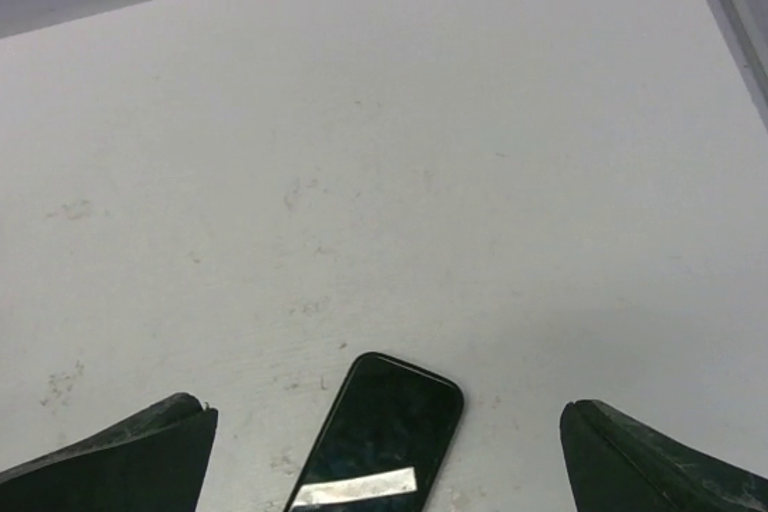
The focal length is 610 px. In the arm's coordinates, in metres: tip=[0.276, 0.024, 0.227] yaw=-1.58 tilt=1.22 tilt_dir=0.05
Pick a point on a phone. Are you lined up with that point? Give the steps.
Phone: pixel (369, 471)
Where the gripper would land if it went straight down: (450, 489)
Offset right in the image: about -0.047 m
Offset up in the image: about 0.010 m
Image right, in the arm's axes = (cos(yaw), sin(yaw)) = (cos(-1.58), sin(-1.58)) = (-0.009, -1.000)
Image up, in the arm's axes = (-sin(yaw), cos(yaw)) = (1.000, -0.009)
Move = offset right * image right + offset up * image up = -0.047 * (-0.009, -1.000) + 0.010 * (1.000, -0.009) = (0.010, 0.047) m
New position = tip + move = (0.276, 0.024) + (0.010, 0.047) = (0.286, 0.071) m
Distance to move = sqrt(0.010^2 + 0.047^2) = 0.048 m
Lined up (within 0.02 m)? 0.048 >= 0.02, so no
